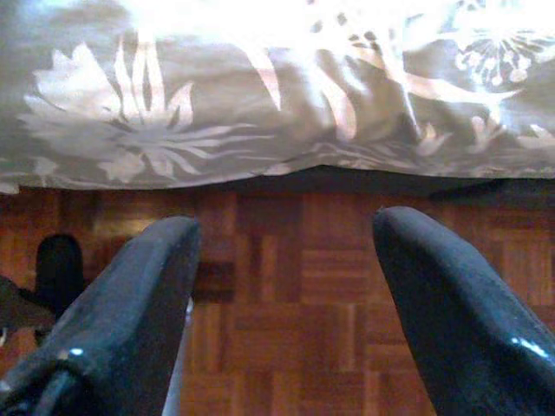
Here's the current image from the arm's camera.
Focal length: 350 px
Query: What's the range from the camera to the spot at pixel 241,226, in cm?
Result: That's 67.5 centimeters.
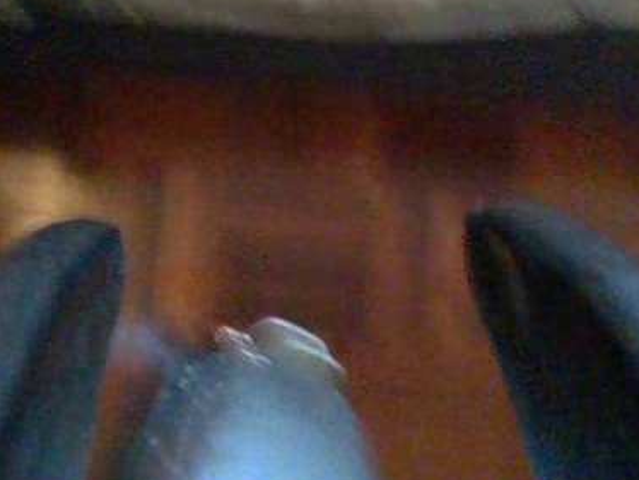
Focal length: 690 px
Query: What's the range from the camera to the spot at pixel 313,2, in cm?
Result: That's 33.4 centimeters.
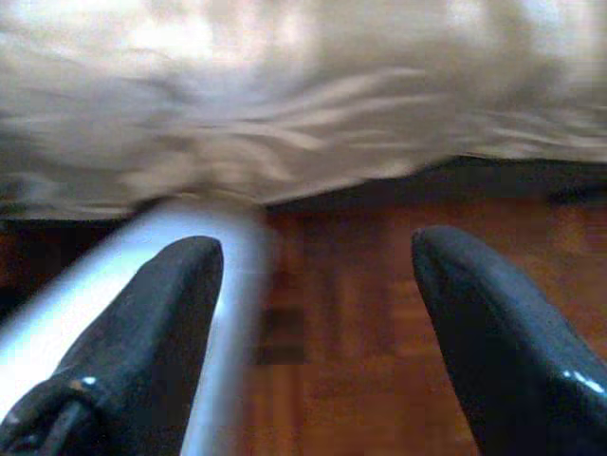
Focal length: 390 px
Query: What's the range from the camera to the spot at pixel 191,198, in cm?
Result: That's 25.8 centimeters.
